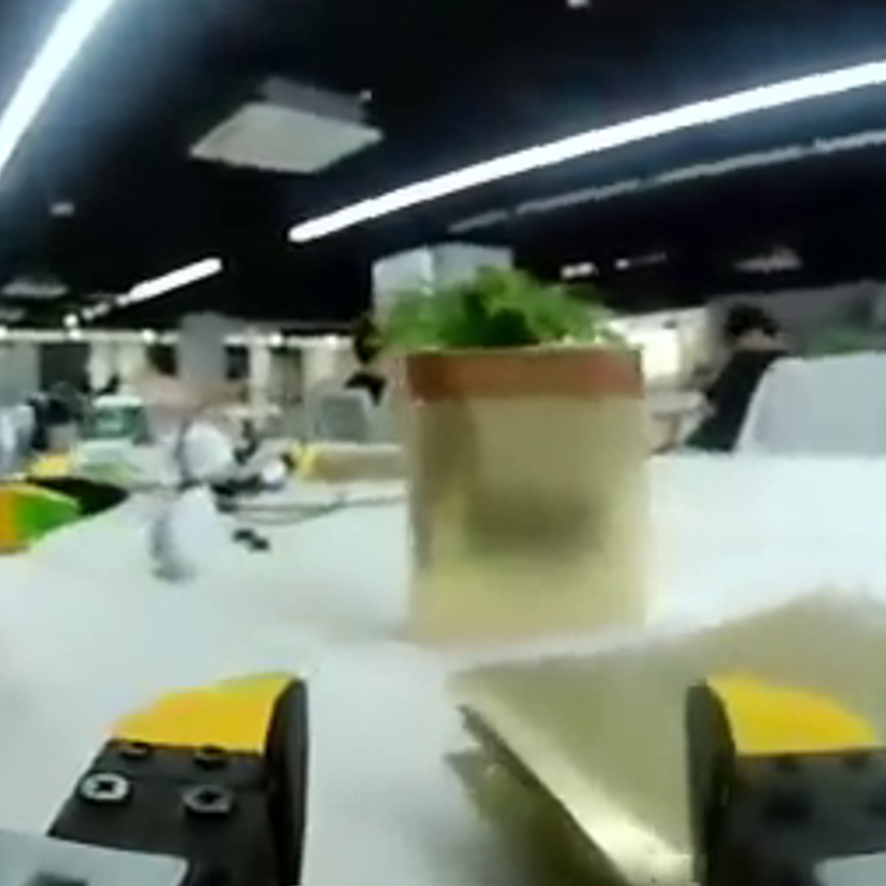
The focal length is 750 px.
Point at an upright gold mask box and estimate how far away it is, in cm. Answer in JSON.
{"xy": [523, 478], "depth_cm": 37.4}
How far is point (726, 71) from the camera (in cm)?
393.6
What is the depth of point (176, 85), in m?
3.70
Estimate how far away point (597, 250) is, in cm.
562.3
